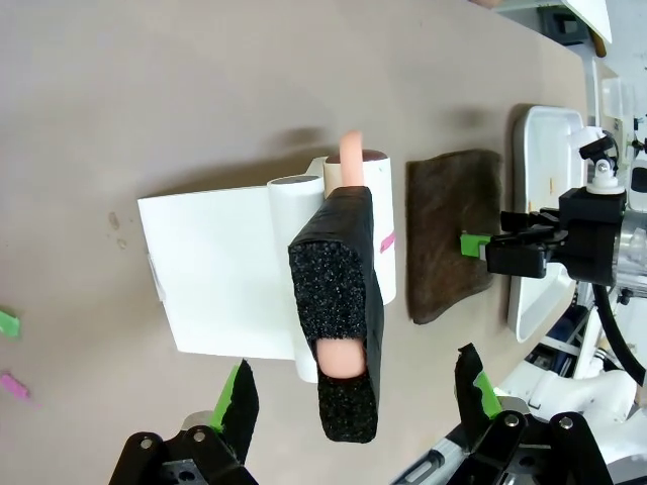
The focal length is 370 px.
Of the roller handle at column 339, row 293 and the spot at pixel column 91, row 329, the one farther from the camera is the spot at pixel column 91, row 329.
Going straight from the roller handle at column 339, row 293 to the spot at pixel column 289, row 385 covers 21 cm.
The camera depth at the spot at pixel column 289, row 385 is 29 cm.
The camera's distance to the spot at pixel column 601, row 115 comes out to 123 cm.
Looking through the camera, the spot at pixel column 414, row 95 is about 30 cm away.
Seen from the camera, the spot at pixel column 373, row 57 lies at a depth of 27 cm.
